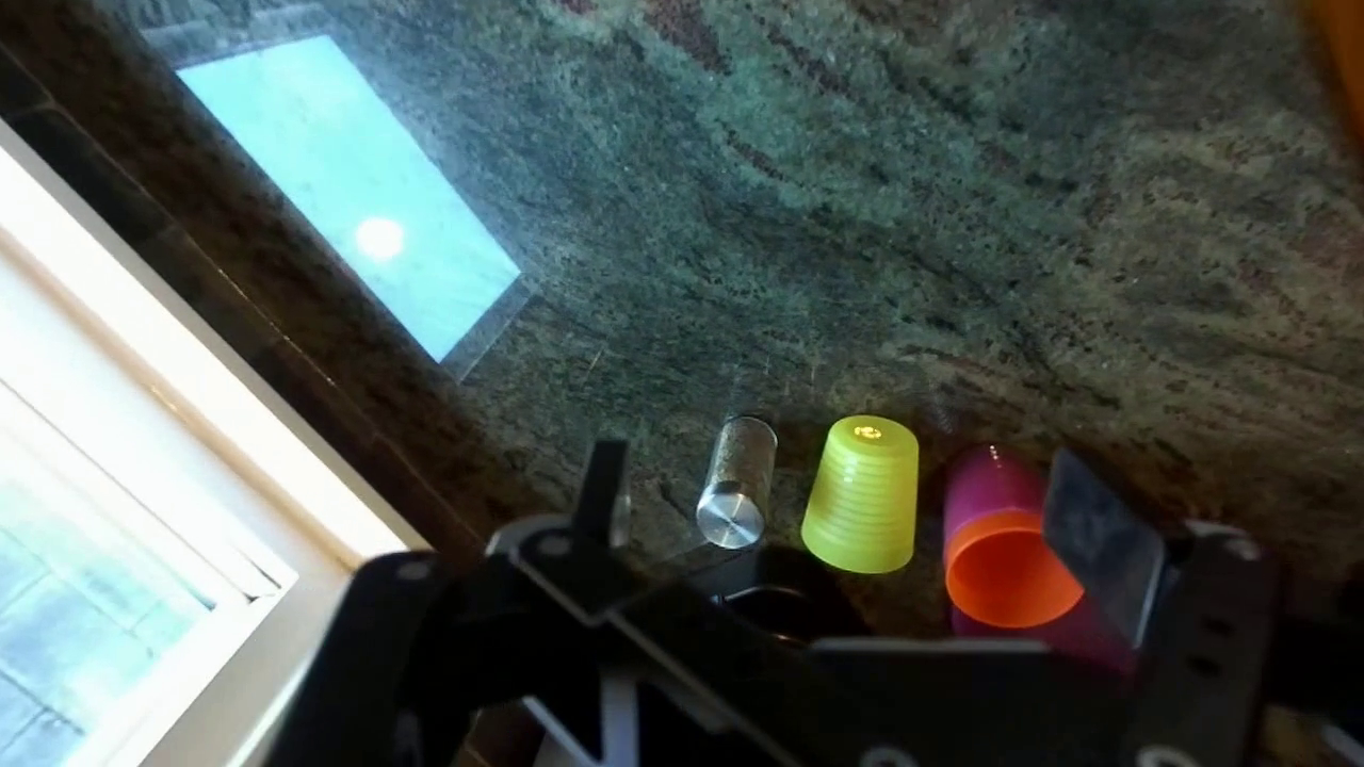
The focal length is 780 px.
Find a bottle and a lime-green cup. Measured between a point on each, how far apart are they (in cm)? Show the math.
Bottle: pixel (741, 474), depth ~ 49.5 cm
Lime-green cup: pixel (863, 494), depth ~ 49.6 cm
Difference in the image plane ~ 7.9 cm
Depth difference = 49.6 - 49.5 = 0.1 cm
Straight-line distance = sqrt(difference in the image plane**2 + depth difference**2) = sqrt(7.9**2 + 0.1**2) = 7.9 cm
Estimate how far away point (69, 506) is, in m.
0.55
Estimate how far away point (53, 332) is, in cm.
50.8
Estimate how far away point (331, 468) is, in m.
0.57
